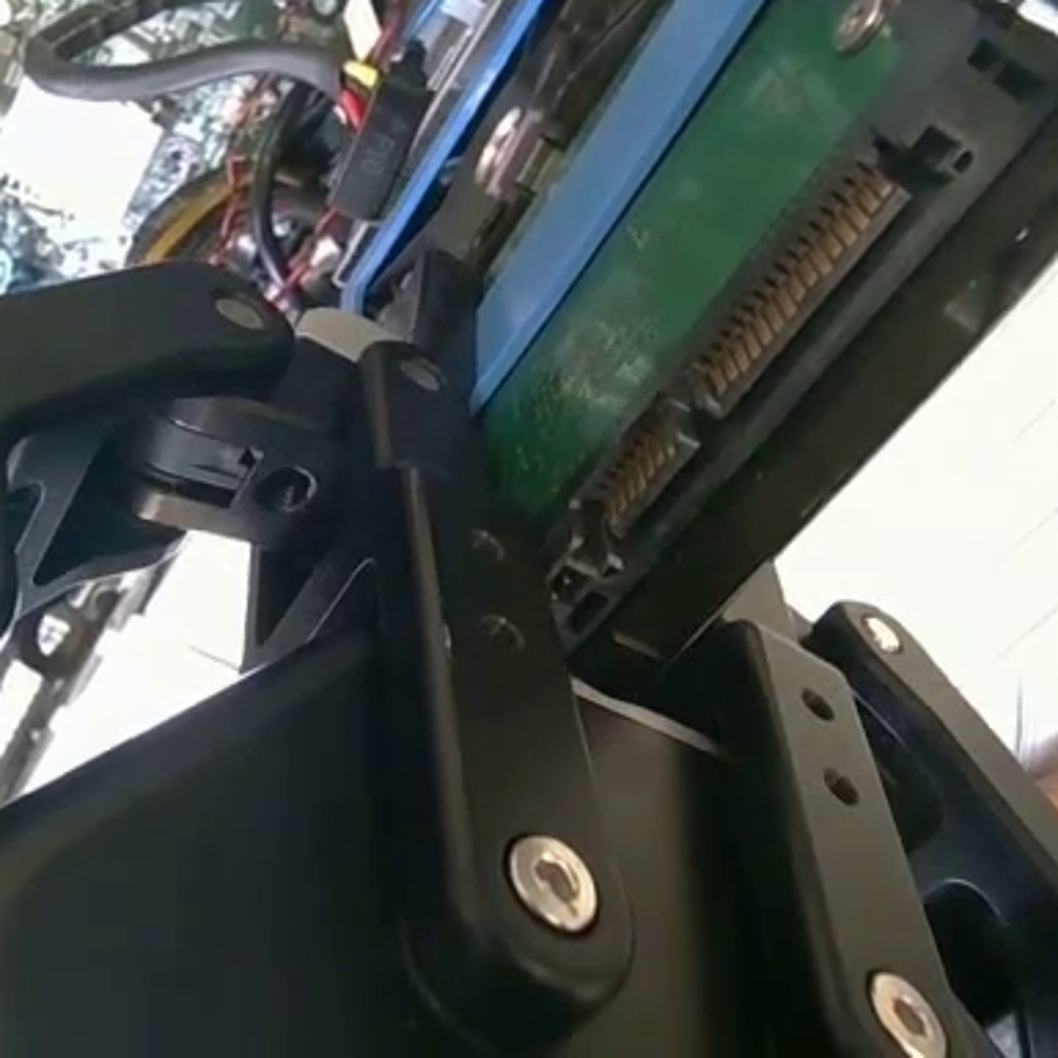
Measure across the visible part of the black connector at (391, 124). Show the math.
Real size ≈ 2.6 cm
Edges: (346, 215), (421, 65)
Size in pixels = sqrt((421 - 346)^2 + (215 - 65)^2) = 168 px
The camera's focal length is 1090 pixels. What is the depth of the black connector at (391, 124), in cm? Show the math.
Depth = focal length * real size / size in pixels = 1090 * 2.6 / 168 = 16.9 cm
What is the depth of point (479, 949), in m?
0.061
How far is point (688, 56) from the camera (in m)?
0.118
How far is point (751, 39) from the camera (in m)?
0.112
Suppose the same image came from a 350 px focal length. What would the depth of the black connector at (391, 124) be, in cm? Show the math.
Depth = focal length * real size / size in pixels = 350 * 2.6 / 168 = 5.4 cm
